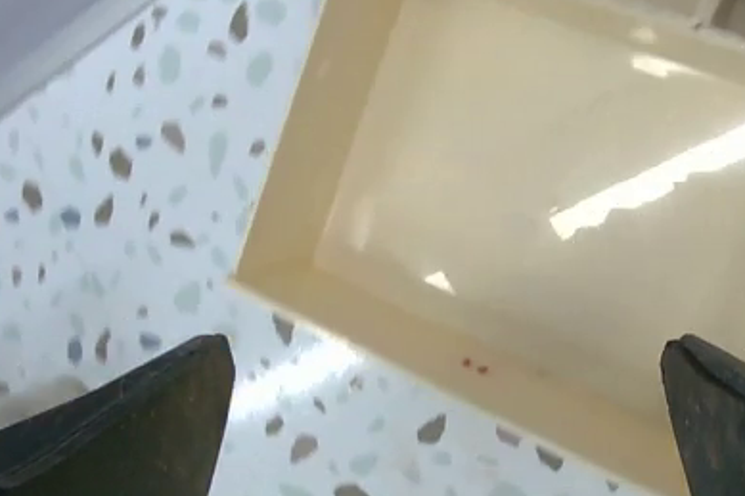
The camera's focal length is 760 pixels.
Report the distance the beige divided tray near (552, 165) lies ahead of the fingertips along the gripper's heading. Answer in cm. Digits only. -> 18.0
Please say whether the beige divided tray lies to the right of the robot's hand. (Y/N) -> Y.
